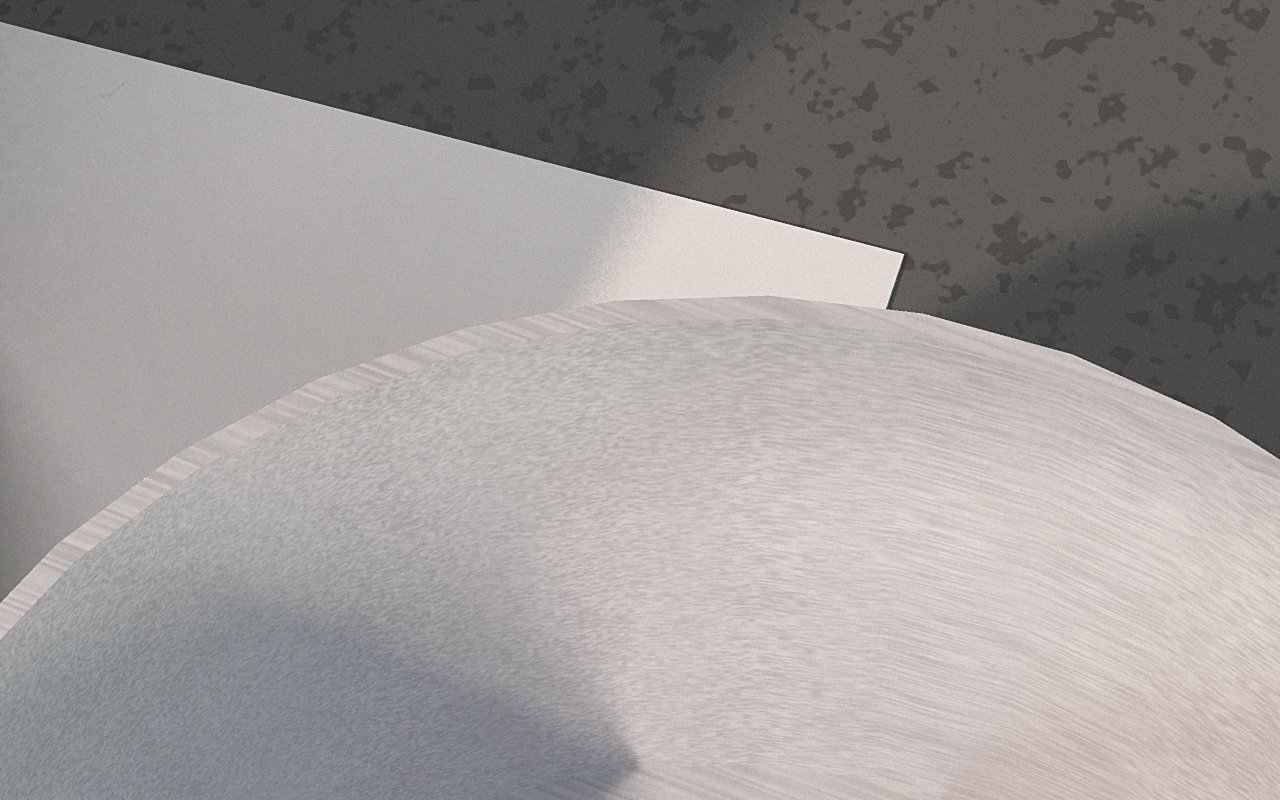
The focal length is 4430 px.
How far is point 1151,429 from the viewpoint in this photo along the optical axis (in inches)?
19.44

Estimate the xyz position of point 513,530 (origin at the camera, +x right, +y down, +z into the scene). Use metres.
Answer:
(-0.015, 0.016, 0.532)

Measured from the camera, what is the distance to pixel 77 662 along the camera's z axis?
49.8 cm

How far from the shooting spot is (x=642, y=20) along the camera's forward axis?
2.165 ft

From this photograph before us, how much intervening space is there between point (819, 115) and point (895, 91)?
0.01m

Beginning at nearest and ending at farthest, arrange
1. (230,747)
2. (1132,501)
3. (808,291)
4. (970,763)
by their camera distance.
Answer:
(1132,501) < (230,747) < (970,763) < (808,291)

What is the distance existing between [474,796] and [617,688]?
29mm

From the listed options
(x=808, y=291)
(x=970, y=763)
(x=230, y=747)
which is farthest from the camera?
(x=808, y=291)

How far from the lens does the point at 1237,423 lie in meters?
0.62

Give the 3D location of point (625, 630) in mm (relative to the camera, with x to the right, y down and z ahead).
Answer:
(-2, 29, 560)

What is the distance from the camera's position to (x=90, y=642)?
19.61 inches

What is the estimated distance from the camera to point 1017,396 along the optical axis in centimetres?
50.1

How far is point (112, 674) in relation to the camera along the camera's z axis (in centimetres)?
50.7

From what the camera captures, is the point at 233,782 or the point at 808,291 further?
the point at 808,291

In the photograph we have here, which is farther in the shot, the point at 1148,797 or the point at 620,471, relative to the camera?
the point at 1148,797

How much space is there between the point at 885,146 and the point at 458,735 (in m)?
0.13

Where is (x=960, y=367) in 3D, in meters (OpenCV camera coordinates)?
(0.036, -0.004, 0.499)

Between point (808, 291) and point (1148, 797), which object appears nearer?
point (1148, 797)

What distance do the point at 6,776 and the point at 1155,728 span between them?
143 millimetres

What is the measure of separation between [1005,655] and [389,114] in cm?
14.9

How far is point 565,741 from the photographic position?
58.2 cm

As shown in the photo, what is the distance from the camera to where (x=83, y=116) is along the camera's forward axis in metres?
0.65

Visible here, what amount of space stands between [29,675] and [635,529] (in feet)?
0.28
